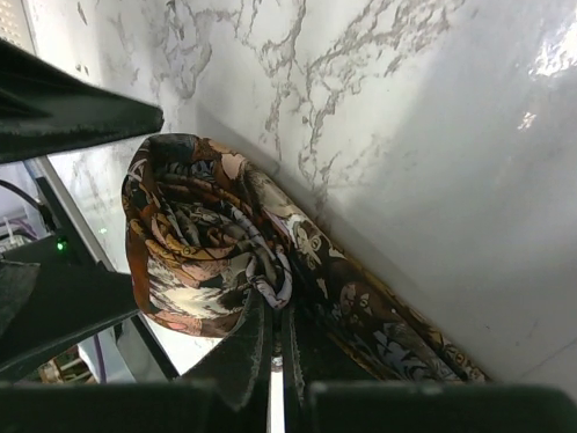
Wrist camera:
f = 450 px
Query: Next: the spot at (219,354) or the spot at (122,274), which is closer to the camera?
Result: the spot at (219,354)
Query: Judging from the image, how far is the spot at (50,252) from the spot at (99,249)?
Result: roughly 7.3cm
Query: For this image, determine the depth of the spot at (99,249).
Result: roughly 40.7cm
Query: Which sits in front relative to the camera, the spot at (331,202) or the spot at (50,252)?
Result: the spot at (331,202)
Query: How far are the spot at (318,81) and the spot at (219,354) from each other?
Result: roughly 6.7cm
